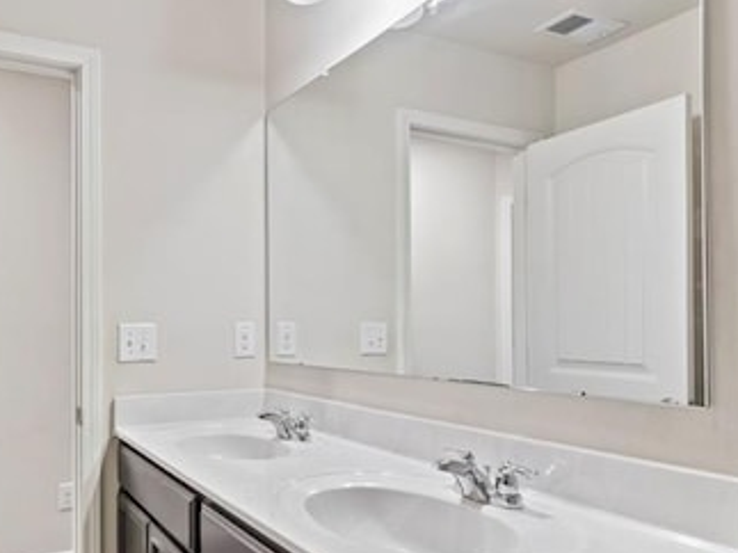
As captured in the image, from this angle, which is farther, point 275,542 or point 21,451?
point 21,451

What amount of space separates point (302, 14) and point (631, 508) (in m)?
1.64

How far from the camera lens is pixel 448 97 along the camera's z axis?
159cm

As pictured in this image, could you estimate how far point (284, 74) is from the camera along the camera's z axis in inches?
84.1

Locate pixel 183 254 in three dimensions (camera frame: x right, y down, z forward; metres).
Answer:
(-0.60, -0.07, 2.02)

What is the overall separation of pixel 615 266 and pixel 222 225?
1.27 m

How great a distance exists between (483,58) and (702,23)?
48 centimetres

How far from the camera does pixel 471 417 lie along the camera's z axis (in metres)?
1.46

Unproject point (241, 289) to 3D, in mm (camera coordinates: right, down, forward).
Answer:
(-434, 43, 2129)

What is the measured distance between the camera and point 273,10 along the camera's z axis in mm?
2216

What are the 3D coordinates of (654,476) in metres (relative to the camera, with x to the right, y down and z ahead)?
(0.44, 0.32, 1.10)

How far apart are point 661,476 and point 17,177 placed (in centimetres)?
270

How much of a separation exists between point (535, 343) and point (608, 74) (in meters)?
0.51

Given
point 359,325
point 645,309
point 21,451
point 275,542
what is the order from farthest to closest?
1. point 21,451
2. point 359,325
3. point 645,309
4. point 275,542

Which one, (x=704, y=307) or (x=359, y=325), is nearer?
(x=704, y=307)

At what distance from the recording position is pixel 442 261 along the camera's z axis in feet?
5.37

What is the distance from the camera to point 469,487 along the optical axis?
122 centimetres

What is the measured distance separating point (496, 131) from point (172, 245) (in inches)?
41.4

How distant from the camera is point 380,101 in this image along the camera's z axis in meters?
1.79

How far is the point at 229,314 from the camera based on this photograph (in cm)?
210

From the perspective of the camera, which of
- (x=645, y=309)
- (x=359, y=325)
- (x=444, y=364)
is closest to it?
(x=645, y=309)

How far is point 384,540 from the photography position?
128 cm

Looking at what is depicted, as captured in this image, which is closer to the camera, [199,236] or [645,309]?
[645,309]
